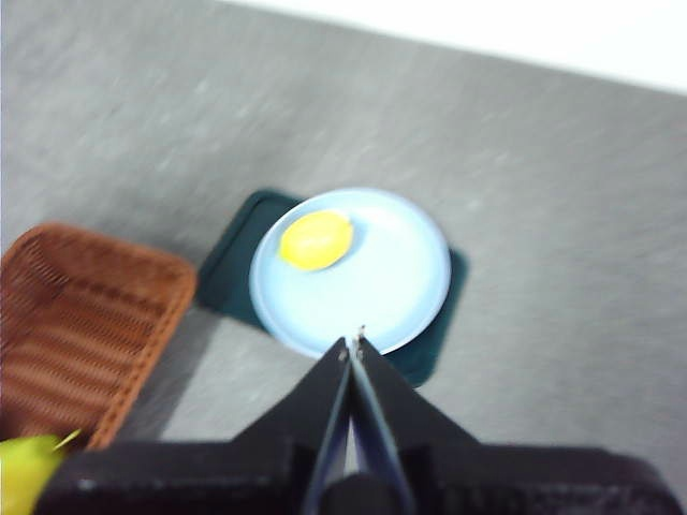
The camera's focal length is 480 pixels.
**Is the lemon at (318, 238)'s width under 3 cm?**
no

